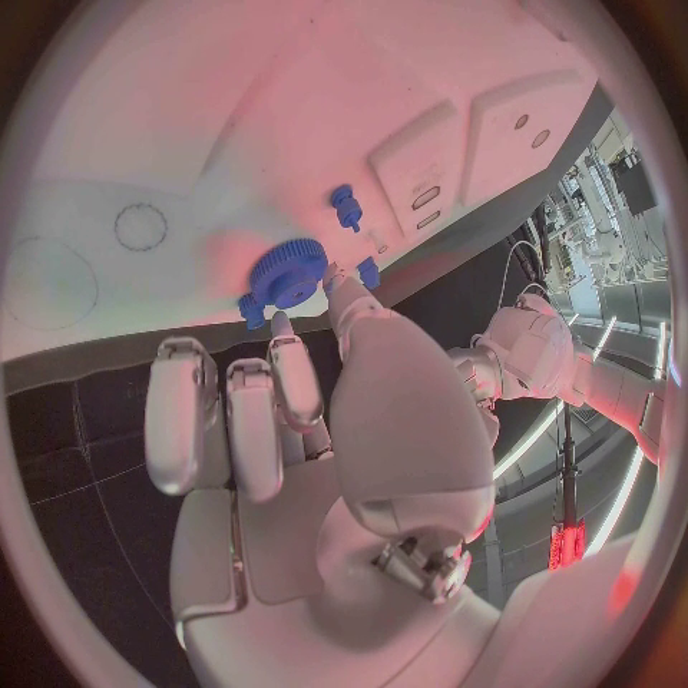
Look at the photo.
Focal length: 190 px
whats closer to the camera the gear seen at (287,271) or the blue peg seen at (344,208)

blue peg

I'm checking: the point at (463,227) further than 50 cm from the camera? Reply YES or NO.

NO

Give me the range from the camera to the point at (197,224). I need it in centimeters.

6.8

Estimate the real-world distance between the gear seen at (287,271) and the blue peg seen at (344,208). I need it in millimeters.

49

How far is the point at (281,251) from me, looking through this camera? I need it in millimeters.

114

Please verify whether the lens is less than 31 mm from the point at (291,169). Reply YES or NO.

NO

